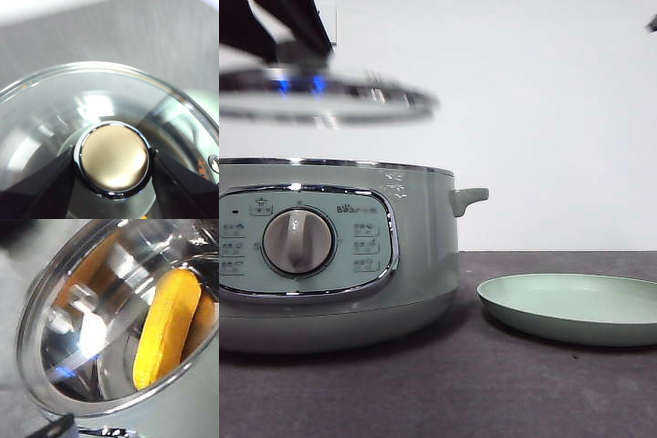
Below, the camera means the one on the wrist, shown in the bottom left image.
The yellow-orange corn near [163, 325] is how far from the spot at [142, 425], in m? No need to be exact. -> 0.10 m
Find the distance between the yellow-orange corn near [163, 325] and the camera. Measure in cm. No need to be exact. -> 41 cm
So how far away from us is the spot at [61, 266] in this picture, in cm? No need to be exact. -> 48 cm
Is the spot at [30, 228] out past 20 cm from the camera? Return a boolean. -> True
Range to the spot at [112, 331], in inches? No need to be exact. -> 20 in
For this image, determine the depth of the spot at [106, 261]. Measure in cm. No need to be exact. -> 49 cm
